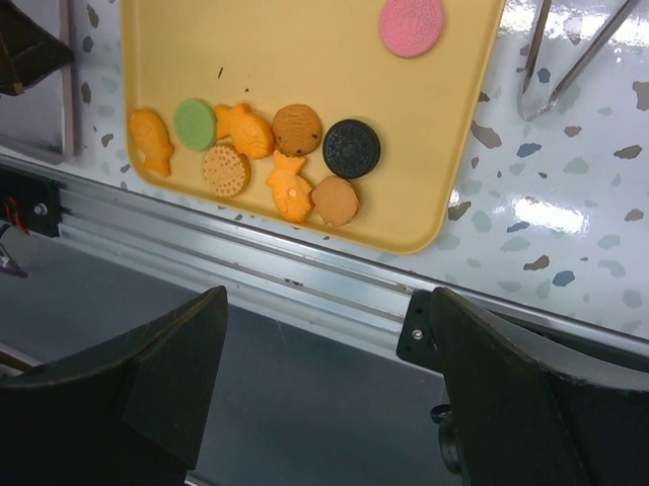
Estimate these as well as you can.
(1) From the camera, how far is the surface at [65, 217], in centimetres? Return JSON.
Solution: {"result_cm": 46.2}
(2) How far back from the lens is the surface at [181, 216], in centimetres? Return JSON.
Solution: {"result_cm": 40.6}
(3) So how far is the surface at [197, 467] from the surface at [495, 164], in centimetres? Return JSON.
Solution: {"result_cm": 52.6}
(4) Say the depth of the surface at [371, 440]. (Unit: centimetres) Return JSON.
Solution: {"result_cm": 41.8}
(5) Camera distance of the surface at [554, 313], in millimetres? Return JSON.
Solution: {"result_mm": 317}
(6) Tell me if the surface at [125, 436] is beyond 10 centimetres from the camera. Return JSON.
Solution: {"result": false}
